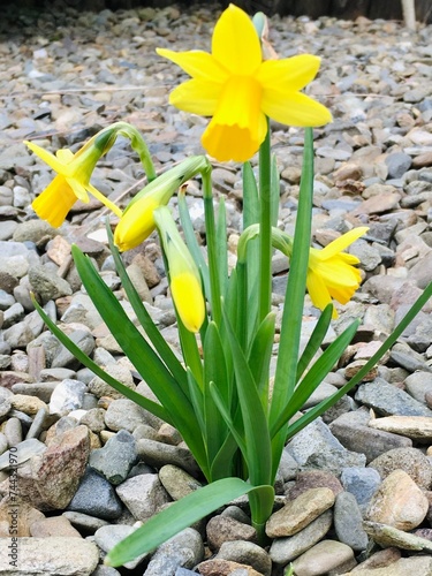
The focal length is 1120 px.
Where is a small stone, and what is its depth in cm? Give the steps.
Location: (300, 513)
Edge pixels: (266, 532), (332, 491)
Span in the image = sqrt((332 - 266)^2 + (532 - 491)^2) = 78 px
True span: about 2.7 cm
Distance = focal length * true span / span in the image = 1120 * 2.7 / 78 = 38.8 cm
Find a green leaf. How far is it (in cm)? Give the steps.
Location: (294, 301)
Edge pixels: (273, 474), (311, 128)
Span in the image = sqrt((311 - 273)^2 + (474 - 128)^2) = 348 px
True span: about 12.5 cm
Distance = focal length * true span / span in the image = 1120 * 12.5 / 348 = 40.2 cm
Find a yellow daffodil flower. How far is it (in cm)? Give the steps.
Location: (244, 88)
Edge pixels: (157, 48), (320, 124)
Span in the image = sqrt((320 - 157)^2 + (124 - 48)^2) = 180 px
True span: about 5.4 cm
Distance = focal length * true span / span in the image = 1120 * 5.4 / 180 = 33.6 cm
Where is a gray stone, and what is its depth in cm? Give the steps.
Location: (321, 449)
Edge pixels: (292, 439), (363, 464)
Span in the image = sqrt((363 - 292)^2 + (464 - 439)^2) = 75 px
True span: about 3.0 cm
Distance = focal length * true span / span in the image = 1120 * 3.0 / 75 = 44.8 cm
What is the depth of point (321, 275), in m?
0.404
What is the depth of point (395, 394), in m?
0.482
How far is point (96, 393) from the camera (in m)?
0.495
